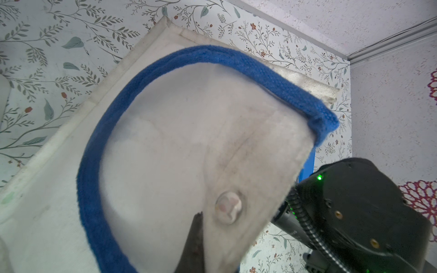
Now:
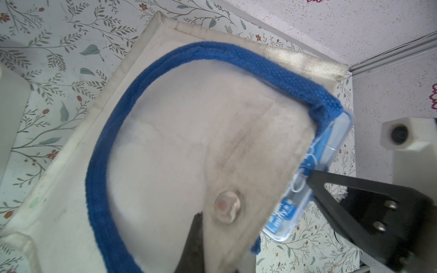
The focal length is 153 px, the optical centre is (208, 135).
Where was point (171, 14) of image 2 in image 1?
[159, 2]
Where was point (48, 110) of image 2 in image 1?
[31, 108]
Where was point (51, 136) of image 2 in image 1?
[35, 135]
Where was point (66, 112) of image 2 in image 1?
[51, 110]
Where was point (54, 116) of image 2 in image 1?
[37, 114]
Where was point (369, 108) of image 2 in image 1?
[367, 98]
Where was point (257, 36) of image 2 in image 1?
[251, 25]
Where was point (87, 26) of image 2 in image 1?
[69, 16]
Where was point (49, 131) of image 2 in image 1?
[33, 130]
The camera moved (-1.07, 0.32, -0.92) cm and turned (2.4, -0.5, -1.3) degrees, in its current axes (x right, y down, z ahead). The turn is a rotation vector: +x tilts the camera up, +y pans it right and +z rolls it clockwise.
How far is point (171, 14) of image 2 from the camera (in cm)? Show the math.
In image 1: (159, 2)
Lens distortion: small, but non-square pixels can throw off triangulation
Depth ≈ 34.3 cm
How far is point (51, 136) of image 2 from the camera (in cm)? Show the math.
In image 1: (35, 135)
Lens distortion: small
Corrected for the turn = (35, 135) rotated by (-2.4, 0.5, 1.3) degrees = (38, 138)
Parallax in x = 38 - 51 = -13 px
Pixels from centre = 38 - 208 = -170 px
Depth = (focal length × move right - pixels from centre × move ahead) / parallax = (153 × (-1.07) - (-170) × (-0.92)) / (-13) = (-163.71 - 156.4) / (-13) = -320.11 / (-13) = 24.6 cm
